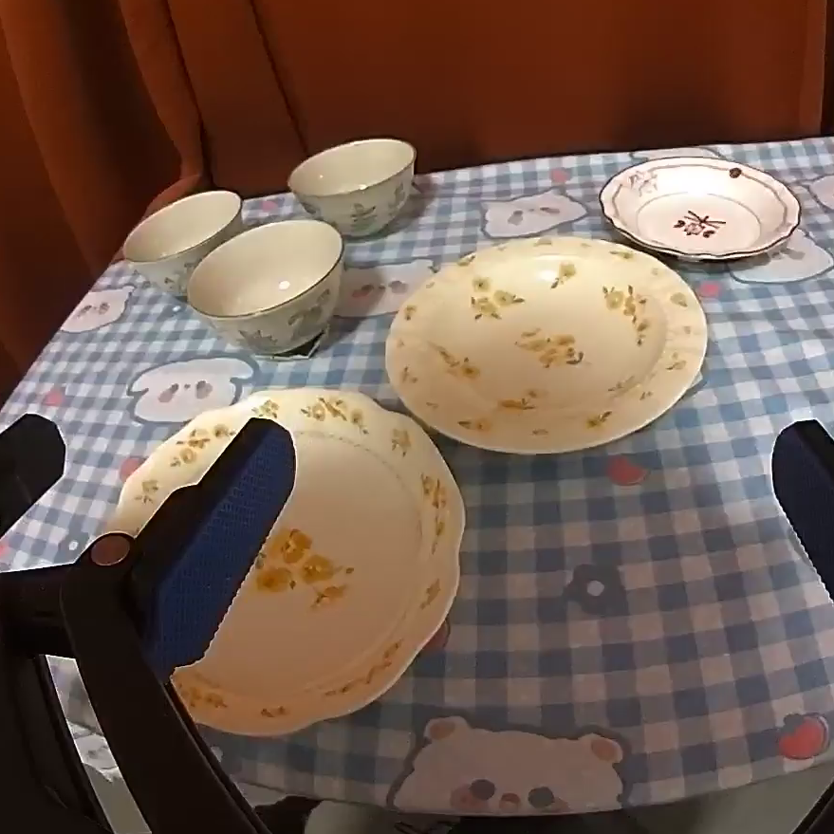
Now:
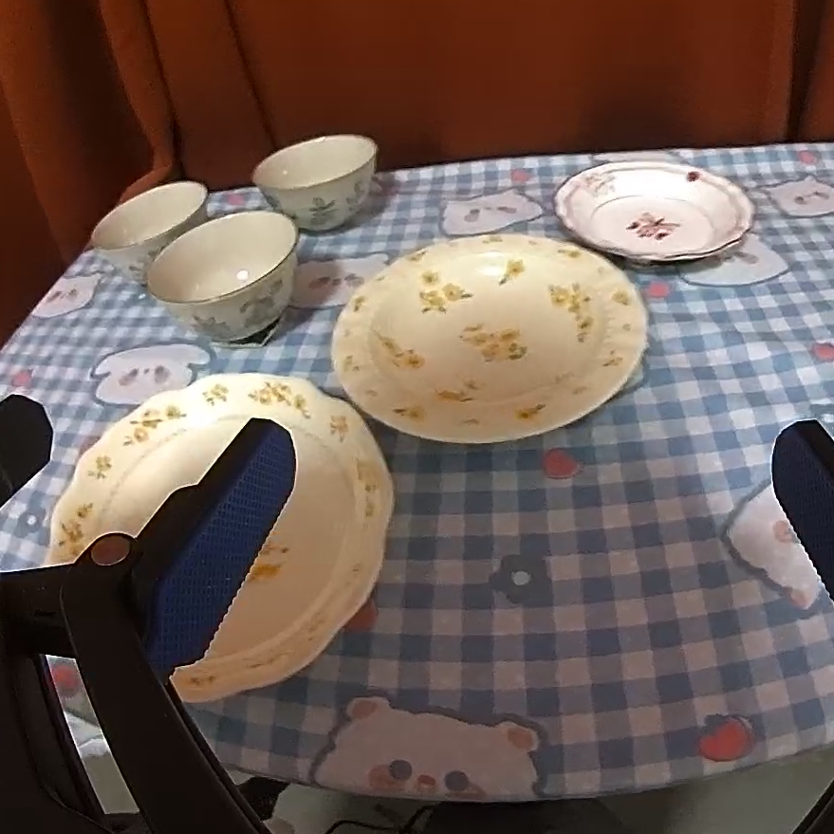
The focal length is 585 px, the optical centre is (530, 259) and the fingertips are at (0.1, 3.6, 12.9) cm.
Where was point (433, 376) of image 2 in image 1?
[493, 385]
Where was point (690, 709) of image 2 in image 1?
[769, 710]
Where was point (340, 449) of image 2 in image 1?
[402, 464]
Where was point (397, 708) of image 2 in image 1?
[476, 727]
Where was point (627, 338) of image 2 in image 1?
[689, 340]
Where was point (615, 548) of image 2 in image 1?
[687, 554]
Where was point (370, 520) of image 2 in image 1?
[441, 538]
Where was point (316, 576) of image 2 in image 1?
[388, 598]
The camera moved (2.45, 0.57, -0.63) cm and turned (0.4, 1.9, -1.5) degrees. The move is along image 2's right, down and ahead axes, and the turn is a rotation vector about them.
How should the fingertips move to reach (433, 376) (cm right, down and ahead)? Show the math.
In image 1: (493, 385)
Lens distortion: small
Without the rotation = (493, 385) rotated by (-0.4, -1.9, 1.5) degrees = (470, 388)
Parallax in x = 470 − 433 = 37 px
Pixels from centre = 470 − 530 = -60 px
Depth = (focal length × move right − pixels from centre × move ahead) ÷ parallax = (585 × 2.45 − (-60) × (-0.63)) ÷ 37 = (1433.25 − 37.8) ÷ 37 = 1395.45 ÷ 37 = 37.7 cm
Right of the camera ≈ -6.4 cm
Down from the camera ≈ 7.7 cm
Offset = (right, down, depth) − fingertips = (-6.4, 7.7, 37.7) − (0.1, 3.6, 12.9) = (-6.5, 4.1, 24.8) cm
Would closing now pinch that exact spot? no
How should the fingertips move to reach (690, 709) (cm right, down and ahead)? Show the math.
In image 1: (769, 710)
Lens distortion: too large to triangulate
Depth by eye ≈ 19.6 cm
Right of the camera ≈ 7.1 cm
Down from the camera ≈ 20.0 cm
Offset = (right, down, depth) − fingertips = (7.1, 20.0, 19.6) − (0.1, 3.6, 12.9) = (7.0, 16.4, 6.7) cm
Would closing now pinch that exact spot? no
